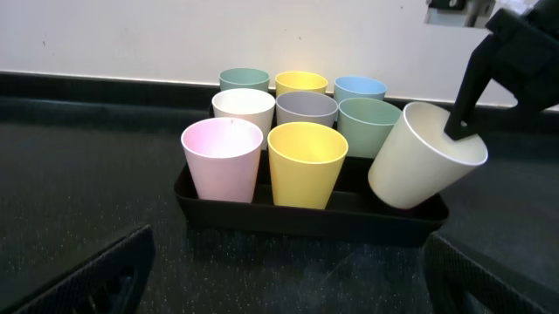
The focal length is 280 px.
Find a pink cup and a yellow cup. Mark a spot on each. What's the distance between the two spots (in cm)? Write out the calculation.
Pink cup: pixel (223, 159), depth ≈ 23.9 cm
Yellow cup: pixel (307, 163), depth ≈ 23.9 cm
Difference across the image ≈ 7.1 cm
Depth difference = 23.9 - 23.9 = 0.0 cm
Straight-line distance = sqrt(difference across the image^2 + depth difference^2) = sqrt(7.1^2 + 0.0^2) = 7.1 cm
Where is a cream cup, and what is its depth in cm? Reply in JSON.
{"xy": [417, 164], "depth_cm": 23.5}
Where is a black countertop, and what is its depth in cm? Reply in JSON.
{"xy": [96, 201], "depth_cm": 31.8}
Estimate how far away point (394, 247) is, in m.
0.284
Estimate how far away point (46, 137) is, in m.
0.428
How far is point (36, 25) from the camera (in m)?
0.476
